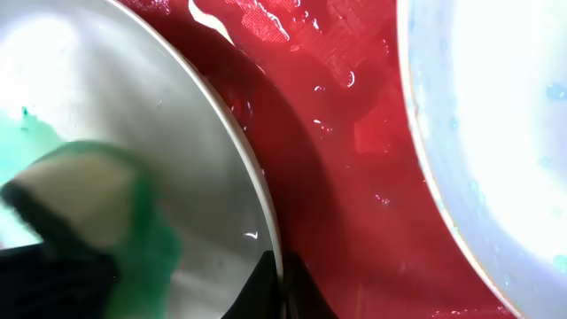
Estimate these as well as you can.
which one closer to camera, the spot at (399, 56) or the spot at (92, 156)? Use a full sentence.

Of the spot at (399, 56) and the spot at (92, 156), the camera is closer to the spot at (399, 56).

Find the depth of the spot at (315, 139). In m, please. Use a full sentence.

The spot at (315, 139) appears at a camera distance of 0.085 metres.

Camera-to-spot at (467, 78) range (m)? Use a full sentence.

The depth of the spot at (467, 78) is 0.068 metres.

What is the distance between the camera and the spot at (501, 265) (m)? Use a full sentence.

The depth of the spot at (501, 265) is 0.075 metres.

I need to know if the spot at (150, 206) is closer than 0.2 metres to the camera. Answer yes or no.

Yes.

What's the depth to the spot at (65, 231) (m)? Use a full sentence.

The spot at (65, 231) appears at a camera distance of 0.091 metres.

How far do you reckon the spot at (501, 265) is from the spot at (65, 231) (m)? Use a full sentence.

distance from the spot at (501, 265) to the spot at (65, 231) is roughly 0.128 metres

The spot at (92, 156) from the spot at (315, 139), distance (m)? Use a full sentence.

The real-world distance between the spot at (92, 156) and the spot at (315, 139) is approximately 0.084 metres.

